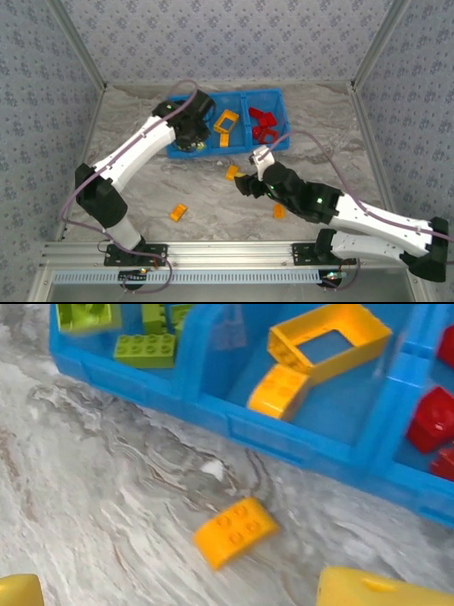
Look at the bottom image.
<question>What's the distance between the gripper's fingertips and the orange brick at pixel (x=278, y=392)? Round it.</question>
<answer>29 cm, roughly.</answer>
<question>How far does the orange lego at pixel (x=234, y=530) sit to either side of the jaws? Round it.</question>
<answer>It's 5 cm right.</answer>
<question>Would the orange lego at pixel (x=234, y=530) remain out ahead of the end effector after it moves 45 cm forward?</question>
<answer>No.</answer>
